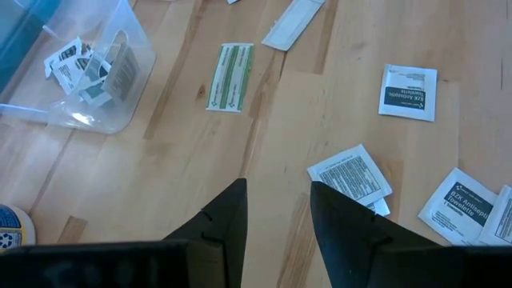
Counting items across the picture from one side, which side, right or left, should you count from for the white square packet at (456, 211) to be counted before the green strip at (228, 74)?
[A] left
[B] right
B
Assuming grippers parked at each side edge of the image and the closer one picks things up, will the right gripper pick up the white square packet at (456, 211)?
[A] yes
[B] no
A
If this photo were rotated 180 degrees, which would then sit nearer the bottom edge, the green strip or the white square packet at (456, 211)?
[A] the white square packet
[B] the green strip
B
